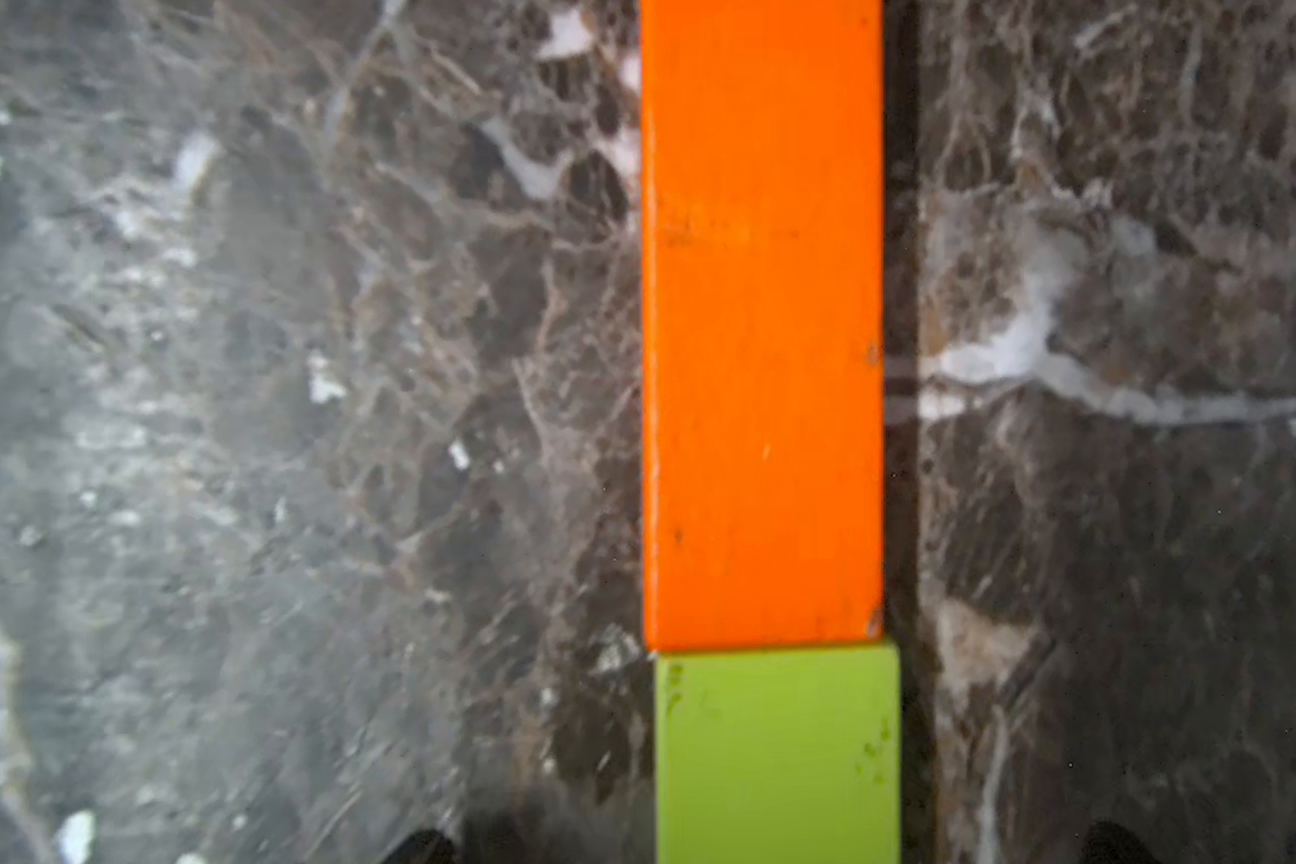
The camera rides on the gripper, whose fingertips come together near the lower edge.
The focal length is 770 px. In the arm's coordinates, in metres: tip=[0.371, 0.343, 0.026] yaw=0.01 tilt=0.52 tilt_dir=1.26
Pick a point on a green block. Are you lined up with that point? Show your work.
Green block: pixel (775, 857)
Going straight down, the gripper lands at: (757, 861)
Offset right in the picture: about 0.001 m
Offset up in the picture: about 0.002 m
Picture right, in the arm's axes = (cos(yaw), sin(yaw)) = (cos(0.01), sin(0.01)) = (1.000, 0.010)
Picture up, in the arm's axes = (-sin(yaw), cos(yaw)) = (-0.010, 1.000)
Move = offset right * picture right + offset up * picture up = 0.001 * (1.000, 0.010) + 0.002 * (-0.010, 1.000) = (0.001, 0.002) m
Target = tip + move = (0.371, 0.343) + (0.001, 0.002) = (0.372, 0.345) m
Distance to move = sqrt(0.001^2 + 0.002^2) = 0.002 m
Lined up (within 0.02 m)? 0.002 < 0.02, so yes
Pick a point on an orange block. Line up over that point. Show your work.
Orange block: pixel (756, 240)
Going straight down, the gripper lands at: (757, 861)
Offset right in the picture: about -0.002 m
Offset up in the picture: about 0.070 m
Picture right, in the arm's axes = (cos(yaw), sin(yaw)) = (cos(0.01), sin(0.01)) = (1.000, 0.010)
Picture up, in the arm's axes = (-sin(yaw), cos(yaw)) = (-0.010, 1.000)
Move = offset right * picture right + offset up * picture up = -0.002 * (1.000, 0.010) + 0.070 * (-0.010, 1.000) = (-0.003, 0.070) m
Target = tip + move = (0.371, 0.343) + (-0.003, 0.070) = (0.368, 0.413) m
Distance to move = sqrt((-0.003)^2 + 0.070^2) = 0.070 m
Already lined up (within 0.02 m)? 0.070 >= 0.02, so no
